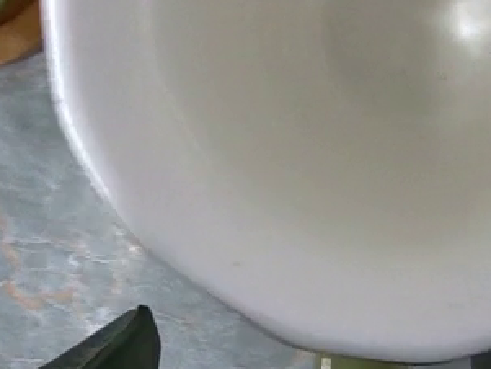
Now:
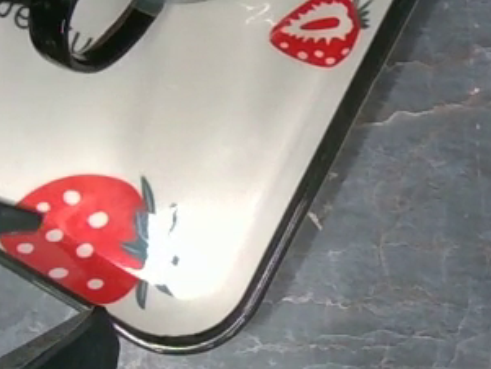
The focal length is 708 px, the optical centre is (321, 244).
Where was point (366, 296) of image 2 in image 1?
out of view
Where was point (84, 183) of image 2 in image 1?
out of view
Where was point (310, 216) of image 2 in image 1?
out of view
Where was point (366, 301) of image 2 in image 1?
out of view
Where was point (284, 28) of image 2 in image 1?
out of view
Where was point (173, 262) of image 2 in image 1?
out of view
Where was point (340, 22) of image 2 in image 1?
out of view
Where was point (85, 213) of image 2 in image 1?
out of view
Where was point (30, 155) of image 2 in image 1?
out of view
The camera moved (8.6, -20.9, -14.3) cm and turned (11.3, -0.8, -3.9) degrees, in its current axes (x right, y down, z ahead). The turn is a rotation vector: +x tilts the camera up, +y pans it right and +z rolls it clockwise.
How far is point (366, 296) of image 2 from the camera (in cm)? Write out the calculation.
Match in image 1: out of view, so can't triangulate
Depth ≈ 31.0 cm
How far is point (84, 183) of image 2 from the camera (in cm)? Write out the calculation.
Match in image 1: out of view, so can't triangulate
Depth ≈ 32.5 cm
